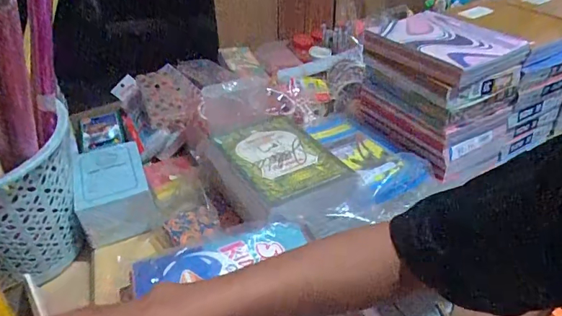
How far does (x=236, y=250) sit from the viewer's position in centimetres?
52.6

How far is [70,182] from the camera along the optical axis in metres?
0.615

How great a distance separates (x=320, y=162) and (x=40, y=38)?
0.398 m

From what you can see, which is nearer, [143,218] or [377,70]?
[143,218]

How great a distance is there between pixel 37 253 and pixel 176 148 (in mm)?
321

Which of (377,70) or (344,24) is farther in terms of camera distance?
(344,24)

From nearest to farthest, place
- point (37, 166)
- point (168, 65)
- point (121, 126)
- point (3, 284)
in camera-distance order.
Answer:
1. point (37, 166)
2. point (3, 284)
3. point (121, 126)
4. point (168, 65)

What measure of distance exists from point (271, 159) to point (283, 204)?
9.8cm

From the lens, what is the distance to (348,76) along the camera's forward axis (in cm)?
93.5

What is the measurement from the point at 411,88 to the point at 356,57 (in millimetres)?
256

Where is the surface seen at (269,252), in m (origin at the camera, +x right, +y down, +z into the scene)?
(-0.014, 0.118, 0.530)

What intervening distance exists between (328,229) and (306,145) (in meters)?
0.167

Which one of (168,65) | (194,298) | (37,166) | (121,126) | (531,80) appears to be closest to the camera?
(194,298)

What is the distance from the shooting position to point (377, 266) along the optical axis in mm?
376

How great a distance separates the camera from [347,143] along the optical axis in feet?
2.571

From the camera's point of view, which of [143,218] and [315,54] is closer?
[143,218]

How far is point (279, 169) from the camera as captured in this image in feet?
2.047

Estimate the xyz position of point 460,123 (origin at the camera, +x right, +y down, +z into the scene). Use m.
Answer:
(0.289, -0.055, 0.688)

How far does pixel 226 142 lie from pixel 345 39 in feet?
1.469

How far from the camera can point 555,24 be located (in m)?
0.946

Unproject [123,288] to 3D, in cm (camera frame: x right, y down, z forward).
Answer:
(-19.2, 15.8, 52.0)

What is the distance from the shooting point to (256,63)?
104.1cm

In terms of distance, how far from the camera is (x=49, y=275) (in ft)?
2.061
